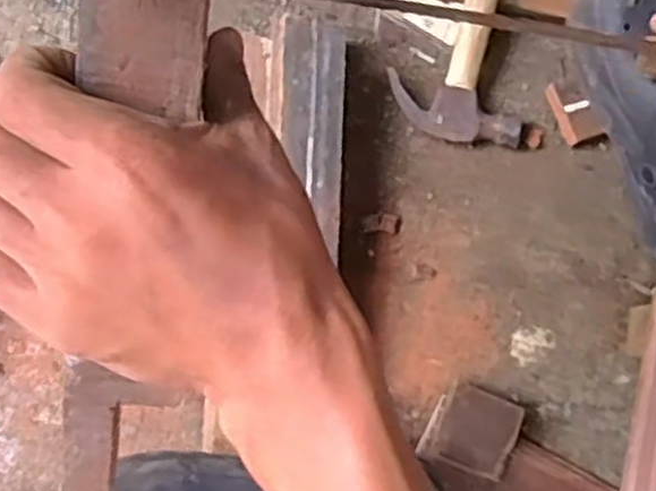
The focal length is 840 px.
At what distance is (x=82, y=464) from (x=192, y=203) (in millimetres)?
123

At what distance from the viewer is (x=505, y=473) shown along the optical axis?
693mm

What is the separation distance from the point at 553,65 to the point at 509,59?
4.1 centimetres

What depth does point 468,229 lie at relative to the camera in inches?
29.72

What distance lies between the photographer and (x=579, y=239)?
29.67 inches

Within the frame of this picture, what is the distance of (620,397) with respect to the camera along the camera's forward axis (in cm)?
72.3

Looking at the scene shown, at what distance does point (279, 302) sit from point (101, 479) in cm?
11.3

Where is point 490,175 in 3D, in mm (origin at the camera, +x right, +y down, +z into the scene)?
(148, -65, 767)

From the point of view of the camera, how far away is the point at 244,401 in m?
0.270

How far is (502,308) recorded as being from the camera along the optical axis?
0.736 metres

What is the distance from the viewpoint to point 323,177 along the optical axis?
667mm

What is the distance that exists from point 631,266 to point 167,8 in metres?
0.588

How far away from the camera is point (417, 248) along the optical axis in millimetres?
743

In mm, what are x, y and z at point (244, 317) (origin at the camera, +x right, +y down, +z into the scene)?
(-26, 22, 262)

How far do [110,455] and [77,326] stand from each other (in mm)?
74

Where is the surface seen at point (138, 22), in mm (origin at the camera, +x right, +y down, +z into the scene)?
(-60, -71, 262)

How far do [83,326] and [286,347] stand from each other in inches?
2.50

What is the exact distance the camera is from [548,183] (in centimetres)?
76.7
